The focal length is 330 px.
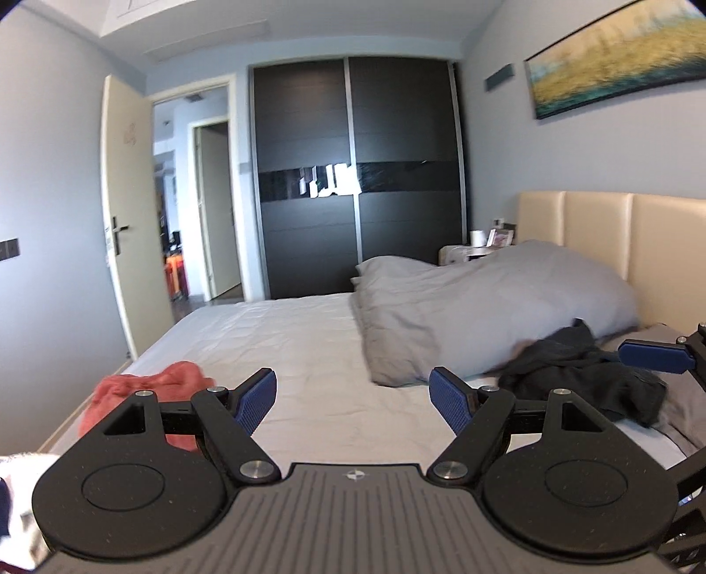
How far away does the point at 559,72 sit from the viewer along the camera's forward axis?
3.721 feet

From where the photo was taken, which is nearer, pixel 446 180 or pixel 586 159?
pixel 586 159

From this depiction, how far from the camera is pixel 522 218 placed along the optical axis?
1.703 meters

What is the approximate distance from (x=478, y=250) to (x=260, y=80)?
2.134m

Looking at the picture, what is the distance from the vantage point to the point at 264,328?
1303 millimetres

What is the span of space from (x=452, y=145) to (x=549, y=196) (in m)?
1.248

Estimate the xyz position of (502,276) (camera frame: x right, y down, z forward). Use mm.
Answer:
(501, -64, 1030)

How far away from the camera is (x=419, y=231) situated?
258.7 centimetres

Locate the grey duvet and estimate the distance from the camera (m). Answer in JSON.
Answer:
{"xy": [463, 318], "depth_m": 0.896}

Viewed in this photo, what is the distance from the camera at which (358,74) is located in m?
2.217

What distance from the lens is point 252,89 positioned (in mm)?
2192

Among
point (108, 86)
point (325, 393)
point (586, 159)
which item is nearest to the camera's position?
point (325, 393)

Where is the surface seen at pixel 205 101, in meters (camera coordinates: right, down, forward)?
(-1.661, -2.179, 2.973)

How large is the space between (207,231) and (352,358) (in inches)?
128.05

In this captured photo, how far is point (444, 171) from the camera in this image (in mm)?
2474

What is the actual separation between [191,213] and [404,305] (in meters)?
3.224

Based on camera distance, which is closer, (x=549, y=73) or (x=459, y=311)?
(x=459, y=311)

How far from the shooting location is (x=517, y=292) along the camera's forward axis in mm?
925
